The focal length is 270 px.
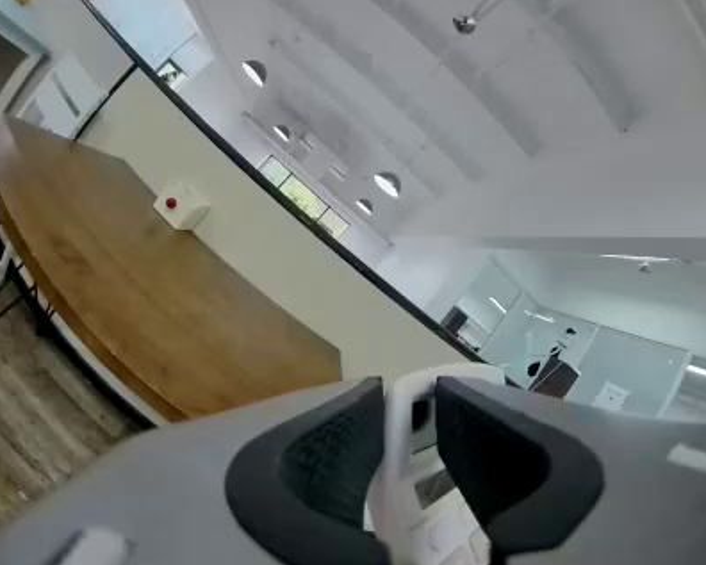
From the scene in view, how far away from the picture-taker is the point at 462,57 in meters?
2.451

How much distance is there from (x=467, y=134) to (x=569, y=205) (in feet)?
7.465

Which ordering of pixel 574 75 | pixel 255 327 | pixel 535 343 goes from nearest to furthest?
pixel 255 327 < pixel 574 75 < pixel 535 343

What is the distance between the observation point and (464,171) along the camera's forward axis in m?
4.077

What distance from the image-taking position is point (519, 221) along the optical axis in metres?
2.403

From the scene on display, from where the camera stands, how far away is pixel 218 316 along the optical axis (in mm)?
576

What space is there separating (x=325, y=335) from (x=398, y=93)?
4.232 metres

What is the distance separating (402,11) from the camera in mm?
2430

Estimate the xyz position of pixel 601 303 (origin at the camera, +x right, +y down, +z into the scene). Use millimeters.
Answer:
(3140, 381, 2545)

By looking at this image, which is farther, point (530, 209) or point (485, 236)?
point (485, 236)

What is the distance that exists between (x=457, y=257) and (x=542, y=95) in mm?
2545

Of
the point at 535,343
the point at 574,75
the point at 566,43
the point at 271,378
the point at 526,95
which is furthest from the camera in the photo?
the point at 535,343

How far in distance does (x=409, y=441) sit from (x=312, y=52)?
5545 millimetres

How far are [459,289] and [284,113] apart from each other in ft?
17.702

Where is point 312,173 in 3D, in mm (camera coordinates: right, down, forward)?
(-1052, -2621, 6366)

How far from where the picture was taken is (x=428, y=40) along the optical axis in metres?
2.538

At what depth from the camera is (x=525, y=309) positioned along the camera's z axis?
3.751m

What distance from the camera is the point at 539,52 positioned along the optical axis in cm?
163.1

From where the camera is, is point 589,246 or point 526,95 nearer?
point 589,246

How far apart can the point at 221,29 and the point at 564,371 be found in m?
6.553

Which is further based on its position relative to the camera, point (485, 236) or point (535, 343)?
point (535, 343)

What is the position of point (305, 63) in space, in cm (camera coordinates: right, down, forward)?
(-108.5, -397.0, 413.0)

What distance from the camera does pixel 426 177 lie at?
4837mm
